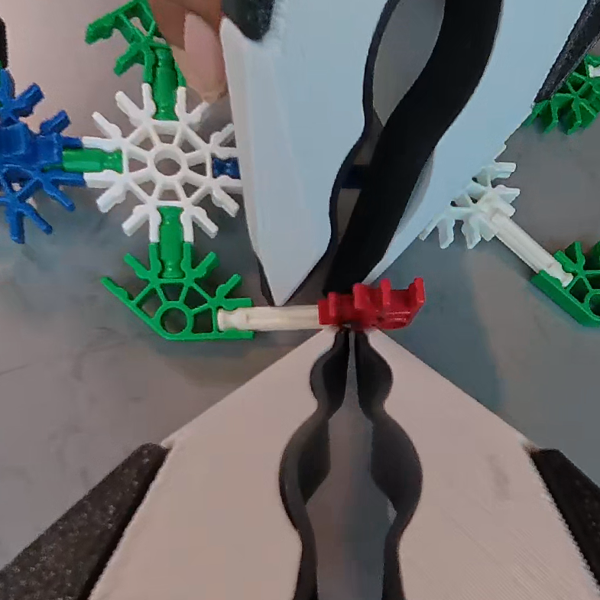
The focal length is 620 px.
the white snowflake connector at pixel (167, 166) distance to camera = 0.166 metres
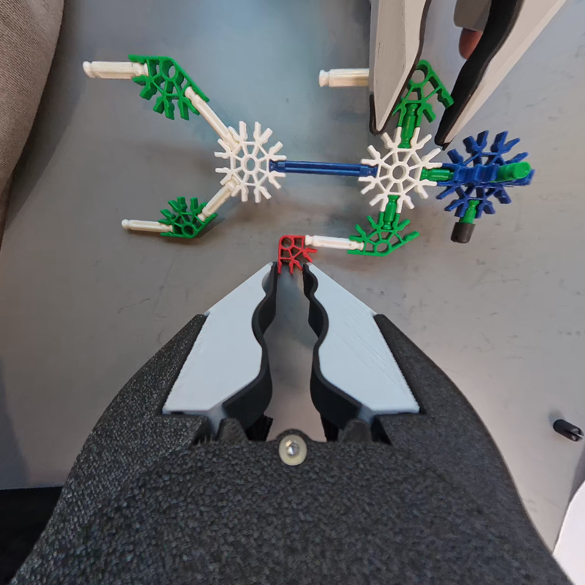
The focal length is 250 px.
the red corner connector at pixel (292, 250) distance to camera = 0.153 metres
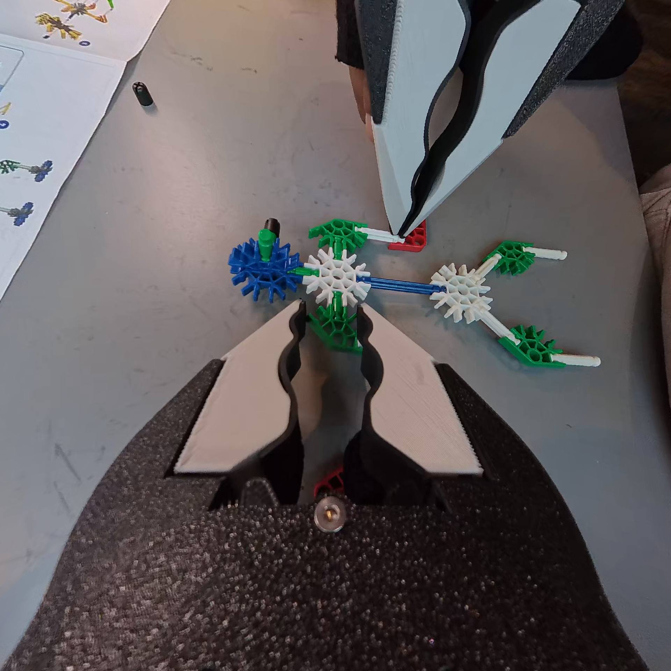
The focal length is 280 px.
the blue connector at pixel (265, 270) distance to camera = 0.146 metres
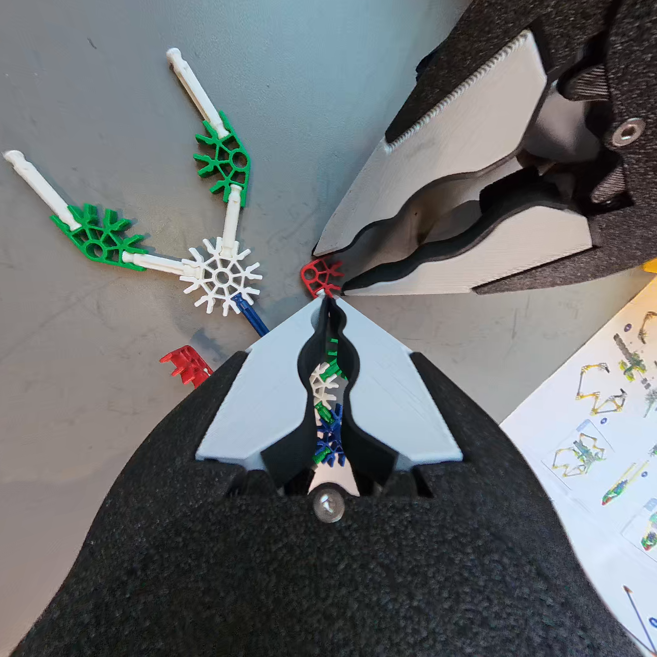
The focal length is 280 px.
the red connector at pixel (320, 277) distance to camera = 0.155 metres
